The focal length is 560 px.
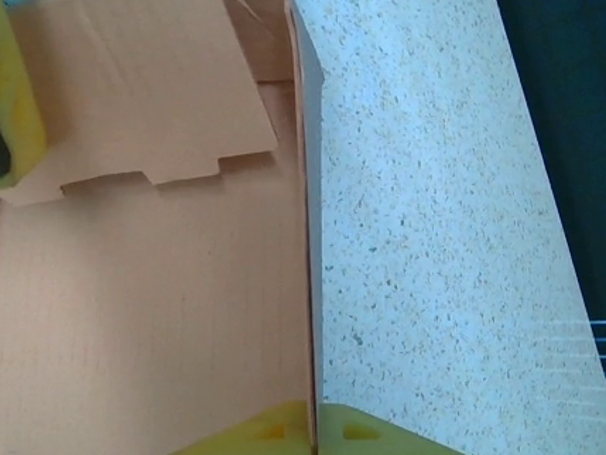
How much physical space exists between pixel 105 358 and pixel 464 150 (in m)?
0.292

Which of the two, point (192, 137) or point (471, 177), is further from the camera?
point (471, 177)

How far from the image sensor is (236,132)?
0.357 ft

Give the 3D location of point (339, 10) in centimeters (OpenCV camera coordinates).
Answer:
(1.9, -11.4, 29.1)

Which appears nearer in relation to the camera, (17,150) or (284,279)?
(17,150)

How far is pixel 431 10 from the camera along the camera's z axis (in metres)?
0.360

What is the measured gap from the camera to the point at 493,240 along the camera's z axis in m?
0.379

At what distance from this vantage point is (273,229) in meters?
0.120

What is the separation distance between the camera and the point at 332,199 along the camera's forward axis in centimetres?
26.6

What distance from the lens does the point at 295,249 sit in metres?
0.118

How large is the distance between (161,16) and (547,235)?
42.1 cm

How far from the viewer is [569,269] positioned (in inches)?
18.60

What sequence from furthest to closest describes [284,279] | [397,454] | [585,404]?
[585,404]
[284,279]
[397,454]

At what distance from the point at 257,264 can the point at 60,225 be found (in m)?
0.055

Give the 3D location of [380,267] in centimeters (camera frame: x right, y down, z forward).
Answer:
(4.0, 2.1, 28.6)

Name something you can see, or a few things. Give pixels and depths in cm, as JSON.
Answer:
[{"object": "box", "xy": [137, 348], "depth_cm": 12.8}]

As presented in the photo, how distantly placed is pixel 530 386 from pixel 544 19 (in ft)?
0.944

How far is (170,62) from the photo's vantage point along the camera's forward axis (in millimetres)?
98
